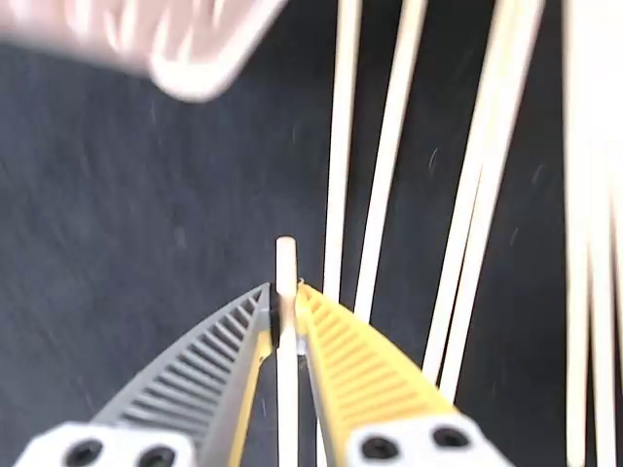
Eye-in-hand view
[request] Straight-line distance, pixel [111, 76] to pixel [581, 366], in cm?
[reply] approx 22.2 centimeters
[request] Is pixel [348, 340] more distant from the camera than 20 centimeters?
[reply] No
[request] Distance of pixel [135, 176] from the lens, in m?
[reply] About 0.195 meters from the camera.
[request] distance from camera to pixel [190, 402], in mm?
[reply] Looks like 87 millimeters.
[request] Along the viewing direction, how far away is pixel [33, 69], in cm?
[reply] 20.0 centimeters or so.
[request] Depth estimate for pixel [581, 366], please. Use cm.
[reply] Somewhere near 16.4 centimeters.
